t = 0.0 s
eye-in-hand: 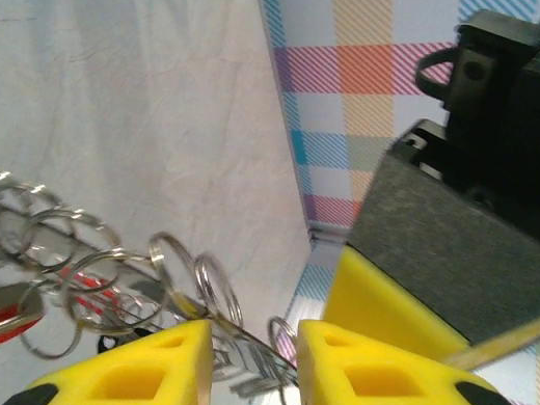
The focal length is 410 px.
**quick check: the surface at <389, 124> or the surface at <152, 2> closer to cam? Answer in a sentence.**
That would be the surface at <152, 2>.

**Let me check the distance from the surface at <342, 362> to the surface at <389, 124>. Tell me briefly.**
Approximately 69.7 cm.

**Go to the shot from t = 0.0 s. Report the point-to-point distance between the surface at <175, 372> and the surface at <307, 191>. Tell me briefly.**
About 86.9 cm, straight-line.

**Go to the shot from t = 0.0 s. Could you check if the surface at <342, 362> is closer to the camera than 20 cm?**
yes

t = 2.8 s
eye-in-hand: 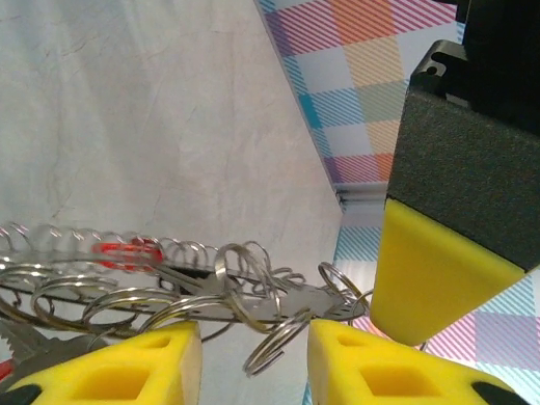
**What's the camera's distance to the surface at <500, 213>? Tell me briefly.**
9.8 cm or so.

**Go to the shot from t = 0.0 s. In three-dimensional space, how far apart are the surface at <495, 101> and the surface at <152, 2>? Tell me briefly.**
Roughly 35.2 cm in a straight line.

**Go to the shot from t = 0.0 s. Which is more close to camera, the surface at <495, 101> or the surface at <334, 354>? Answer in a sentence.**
The closer one is the surface at <334, 354>.

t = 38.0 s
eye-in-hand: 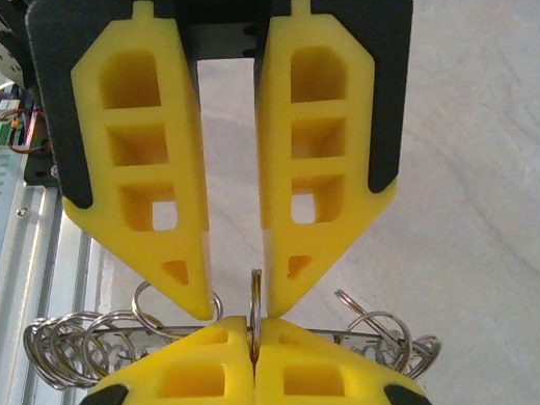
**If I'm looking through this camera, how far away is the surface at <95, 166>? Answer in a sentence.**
The camera is 7.4 cm from the surface at <95, 166>.

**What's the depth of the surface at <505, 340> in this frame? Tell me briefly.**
Approximately 34.3 cm.

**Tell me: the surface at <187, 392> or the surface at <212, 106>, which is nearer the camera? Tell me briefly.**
the surface at <187, 392>

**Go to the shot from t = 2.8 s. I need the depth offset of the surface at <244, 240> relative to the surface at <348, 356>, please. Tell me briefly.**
45.7 cm farther.

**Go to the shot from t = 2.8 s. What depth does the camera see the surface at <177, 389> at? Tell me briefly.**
Roughly 6.9 cm.

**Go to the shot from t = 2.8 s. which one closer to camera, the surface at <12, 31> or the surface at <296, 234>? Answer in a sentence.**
The surface at <12, 31> is nearer the lens.

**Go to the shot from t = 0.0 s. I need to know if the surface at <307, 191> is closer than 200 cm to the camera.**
yes

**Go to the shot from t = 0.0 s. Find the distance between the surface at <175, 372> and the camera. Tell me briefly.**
6.8 cm or so.

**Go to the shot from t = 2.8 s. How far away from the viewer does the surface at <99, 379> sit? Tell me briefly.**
7.1 cm or so.

